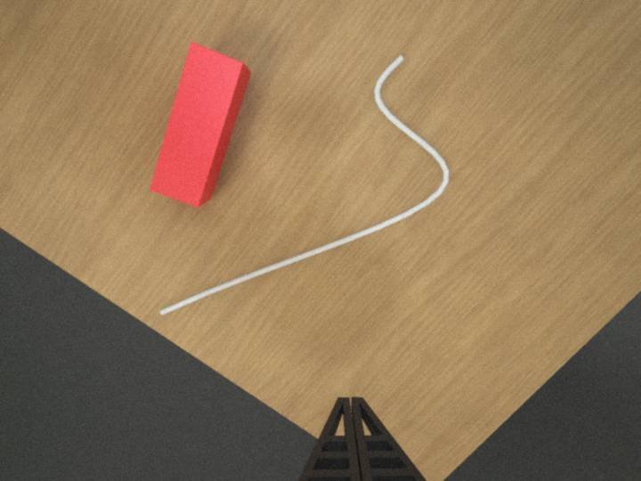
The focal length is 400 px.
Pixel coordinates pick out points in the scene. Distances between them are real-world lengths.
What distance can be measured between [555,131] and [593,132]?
3.2 cm

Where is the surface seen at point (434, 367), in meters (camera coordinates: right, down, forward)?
(0.106, 0.118, 0.374)

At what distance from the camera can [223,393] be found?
1.42 meters

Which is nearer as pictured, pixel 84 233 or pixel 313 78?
pixel 313 78

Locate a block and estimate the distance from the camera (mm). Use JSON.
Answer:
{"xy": [199, 126], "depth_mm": 272}

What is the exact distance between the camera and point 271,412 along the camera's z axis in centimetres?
145.2

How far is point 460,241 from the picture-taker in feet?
1.13

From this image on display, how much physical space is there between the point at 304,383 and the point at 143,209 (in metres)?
0.21

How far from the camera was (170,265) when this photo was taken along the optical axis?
1.112 feet

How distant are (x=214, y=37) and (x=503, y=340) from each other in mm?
353

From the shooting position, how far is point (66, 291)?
130.8cm

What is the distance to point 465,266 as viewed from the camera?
1.149 ft

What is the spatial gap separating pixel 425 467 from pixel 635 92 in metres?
0.38

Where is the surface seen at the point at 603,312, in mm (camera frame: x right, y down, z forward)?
(258, 65, 367)

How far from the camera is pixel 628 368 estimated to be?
1.47 metres

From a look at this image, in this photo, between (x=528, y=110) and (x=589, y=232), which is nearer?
(x=528, y=110)

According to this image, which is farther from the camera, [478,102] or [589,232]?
[589,232]

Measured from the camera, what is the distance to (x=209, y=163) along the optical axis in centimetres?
27.9
